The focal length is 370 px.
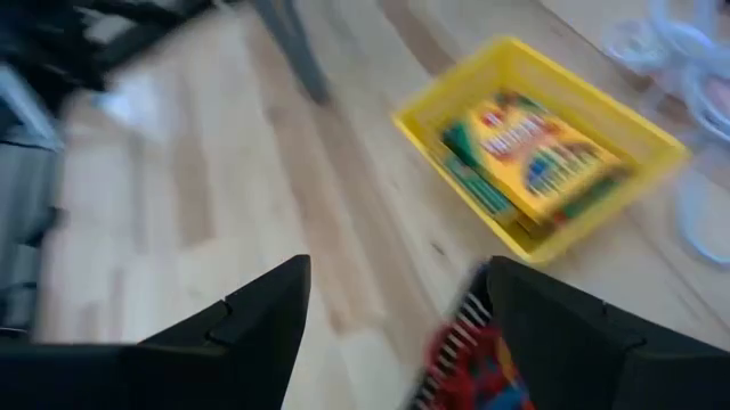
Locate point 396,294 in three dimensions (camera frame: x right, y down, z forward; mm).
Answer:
(24, 68, 288)

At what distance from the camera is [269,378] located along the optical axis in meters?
0.075

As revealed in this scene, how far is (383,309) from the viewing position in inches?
11.27

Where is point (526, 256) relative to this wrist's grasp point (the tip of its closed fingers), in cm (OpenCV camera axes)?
(8.3, 1.0, 10.4)

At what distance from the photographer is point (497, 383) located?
21.9 centimetres

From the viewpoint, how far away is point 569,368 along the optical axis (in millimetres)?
70

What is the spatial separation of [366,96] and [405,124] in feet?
0.385

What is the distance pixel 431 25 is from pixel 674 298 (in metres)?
0.336

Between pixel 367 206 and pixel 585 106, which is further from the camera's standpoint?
pixel 367 206

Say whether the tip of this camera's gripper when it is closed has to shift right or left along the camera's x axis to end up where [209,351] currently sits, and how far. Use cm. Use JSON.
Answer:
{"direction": "left", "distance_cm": 3.3}

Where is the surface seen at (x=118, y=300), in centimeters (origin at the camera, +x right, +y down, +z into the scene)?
(-25.6, 9.6, 37.9)

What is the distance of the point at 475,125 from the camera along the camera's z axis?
277mm

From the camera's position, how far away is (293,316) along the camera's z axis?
8.8cm

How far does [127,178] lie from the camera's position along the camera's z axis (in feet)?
1.527

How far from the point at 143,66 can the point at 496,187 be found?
1.924 ft

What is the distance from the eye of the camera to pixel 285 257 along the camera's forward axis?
1.103 feet

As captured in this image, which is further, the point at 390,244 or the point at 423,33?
the point at 423,33

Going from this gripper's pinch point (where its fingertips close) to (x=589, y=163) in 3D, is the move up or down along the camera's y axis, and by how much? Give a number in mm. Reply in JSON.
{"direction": "up", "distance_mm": 48}

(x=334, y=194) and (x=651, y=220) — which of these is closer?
(x=651, y=220)

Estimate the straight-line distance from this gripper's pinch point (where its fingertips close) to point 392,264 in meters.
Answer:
0.193

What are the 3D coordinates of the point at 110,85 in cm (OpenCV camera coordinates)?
(-40.8, -19.4, 58.6)

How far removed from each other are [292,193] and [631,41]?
12.52 inches

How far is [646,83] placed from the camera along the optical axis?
297mm

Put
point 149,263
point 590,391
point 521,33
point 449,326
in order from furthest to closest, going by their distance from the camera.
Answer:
point 149,263
point 521,33
point 449,326
point 590,391

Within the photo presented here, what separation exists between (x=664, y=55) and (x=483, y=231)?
0.596ft

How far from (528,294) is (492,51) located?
0.263 m

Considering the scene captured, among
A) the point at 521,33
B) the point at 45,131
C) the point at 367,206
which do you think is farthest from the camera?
the point at 45,131
